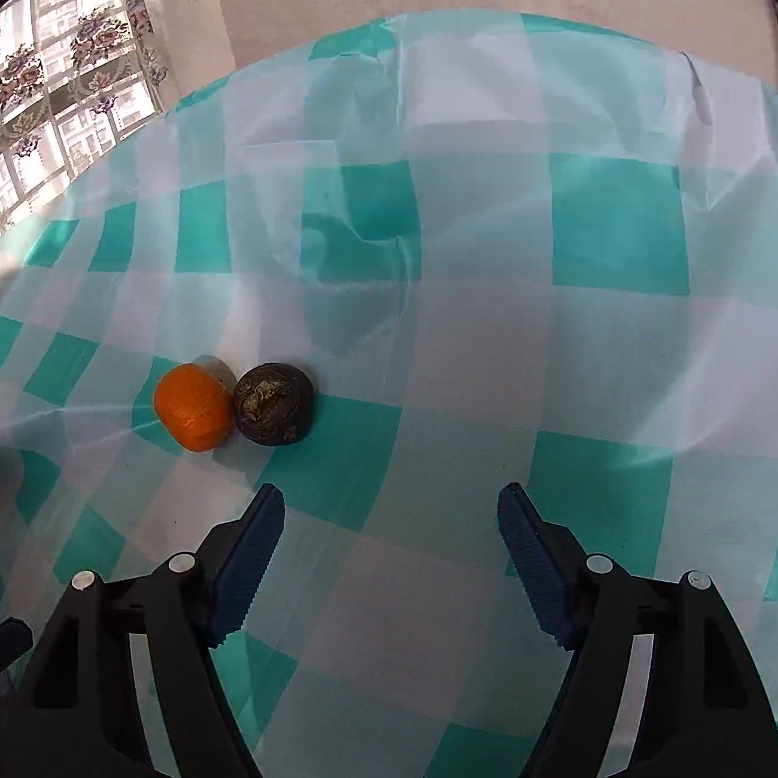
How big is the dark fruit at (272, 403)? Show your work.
Real span ≈ 3.8 cm
Opposite edges: (268, 445), (277, 363)
Apparent span = √((277 - 268)² + (445 - 363)²) = 82 px
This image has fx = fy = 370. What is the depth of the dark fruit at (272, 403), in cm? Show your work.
Depth = focal length × real span / apparent span = 370 × 3.8 / 82 = 17.1 cm
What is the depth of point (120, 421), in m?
0.19
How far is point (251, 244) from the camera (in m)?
0.17
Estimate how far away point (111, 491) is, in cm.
16.7
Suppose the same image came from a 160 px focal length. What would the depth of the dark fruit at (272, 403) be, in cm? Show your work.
Depth = focal length × real span / apparent span = 160 × 3.8 / 82 = 7.4 cm
